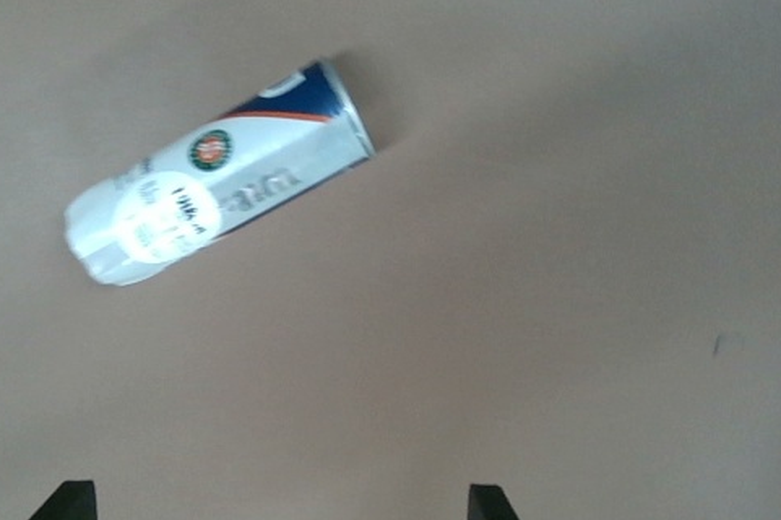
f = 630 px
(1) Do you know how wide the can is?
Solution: The width of the can is 6.7 cm.
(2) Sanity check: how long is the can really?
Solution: The longest side of the can is approximately 21.0 cm.
